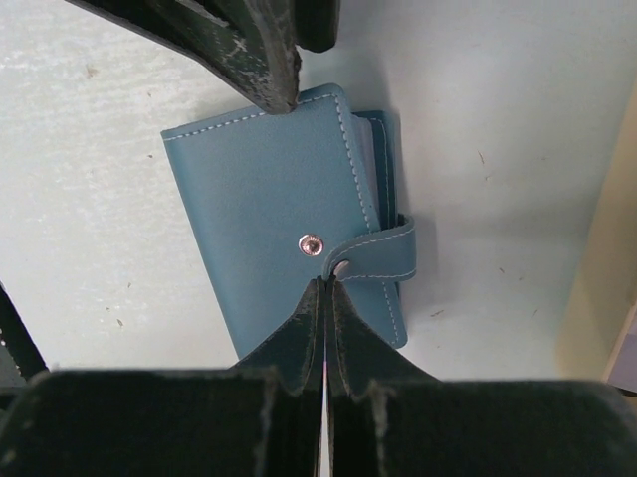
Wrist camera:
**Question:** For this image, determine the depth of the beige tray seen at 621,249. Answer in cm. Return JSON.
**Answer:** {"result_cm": 13.2}

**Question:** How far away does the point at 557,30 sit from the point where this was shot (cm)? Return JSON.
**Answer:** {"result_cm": 13.4}

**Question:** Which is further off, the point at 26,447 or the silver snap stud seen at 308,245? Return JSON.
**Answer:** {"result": "silver snap stud seen at 308,245"}

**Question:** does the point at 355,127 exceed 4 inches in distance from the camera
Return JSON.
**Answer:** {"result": true}

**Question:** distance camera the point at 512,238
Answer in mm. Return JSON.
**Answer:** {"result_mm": 167}

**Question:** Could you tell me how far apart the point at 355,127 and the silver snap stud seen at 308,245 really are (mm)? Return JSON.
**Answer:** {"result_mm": 46}

